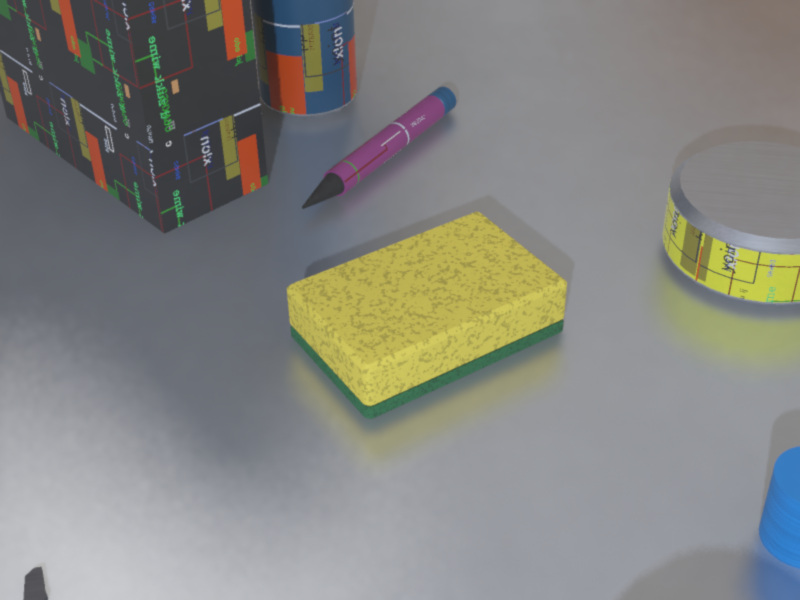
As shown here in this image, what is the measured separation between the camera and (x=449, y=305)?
0.47 metres

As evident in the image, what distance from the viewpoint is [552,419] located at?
1.517 ft

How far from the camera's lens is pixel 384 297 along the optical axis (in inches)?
18.88

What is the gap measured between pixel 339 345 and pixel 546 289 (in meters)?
0.09

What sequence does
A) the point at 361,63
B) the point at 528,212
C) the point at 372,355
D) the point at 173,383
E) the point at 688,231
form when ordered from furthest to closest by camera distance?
the point at 361,63 → the point at 528,212 → the point at 688,231 → the point at 173,383 → the point at 372,355

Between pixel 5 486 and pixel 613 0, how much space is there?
49.0 centimetres

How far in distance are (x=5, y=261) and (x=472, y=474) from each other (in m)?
0.25

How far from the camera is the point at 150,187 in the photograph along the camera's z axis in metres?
0.55

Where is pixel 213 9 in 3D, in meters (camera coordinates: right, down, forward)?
(-0.081, -0.126, 0.523)

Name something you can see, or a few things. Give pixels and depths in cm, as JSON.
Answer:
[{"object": "marker", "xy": [383, 146], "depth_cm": 59.9}]

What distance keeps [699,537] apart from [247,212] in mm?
268

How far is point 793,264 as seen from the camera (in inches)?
19.50

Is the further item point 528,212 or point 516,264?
point 528,212

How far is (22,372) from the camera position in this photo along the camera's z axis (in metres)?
0.49

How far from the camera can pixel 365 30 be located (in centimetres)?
72.6

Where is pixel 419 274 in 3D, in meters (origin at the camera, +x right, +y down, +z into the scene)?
(0.008, -0.010, 0.491)

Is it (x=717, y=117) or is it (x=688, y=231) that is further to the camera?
(x=717, y=117)

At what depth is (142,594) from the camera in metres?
0.40
